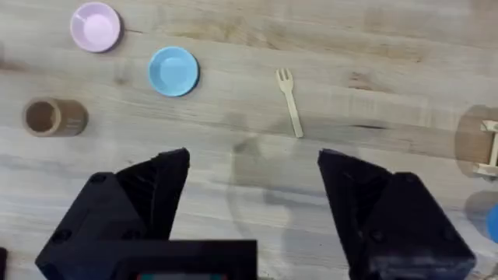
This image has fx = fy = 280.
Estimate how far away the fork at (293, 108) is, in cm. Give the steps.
True size: about 11.5 cm
Endpoints: (282, 68), (301, 137)
Size in pixels = sqrt((301 - 282)^2 + (137 - 68)^2) = 72 px
Distance = focal length * true size / size in pixels = 280 * 11.5 / 72 = 44.7 cm
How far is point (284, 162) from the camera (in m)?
0.46
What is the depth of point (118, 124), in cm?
46.1
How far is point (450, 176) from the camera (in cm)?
46.2
